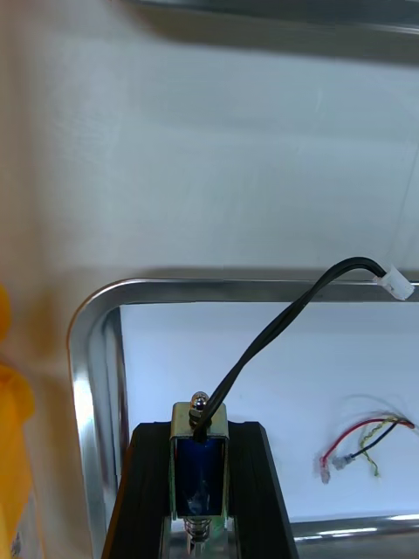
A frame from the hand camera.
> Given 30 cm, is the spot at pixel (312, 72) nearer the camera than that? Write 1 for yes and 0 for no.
1
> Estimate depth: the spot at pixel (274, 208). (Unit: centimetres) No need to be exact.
roughly 19 cm
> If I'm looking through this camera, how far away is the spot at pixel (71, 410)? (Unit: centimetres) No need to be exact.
roughly 22 cm
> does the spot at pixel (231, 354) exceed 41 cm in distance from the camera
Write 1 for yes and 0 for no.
0
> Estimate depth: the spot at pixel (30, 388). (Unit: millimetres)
roughly 211 mm
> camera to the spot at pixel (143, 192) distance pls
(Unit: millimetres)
roughly 176 mm
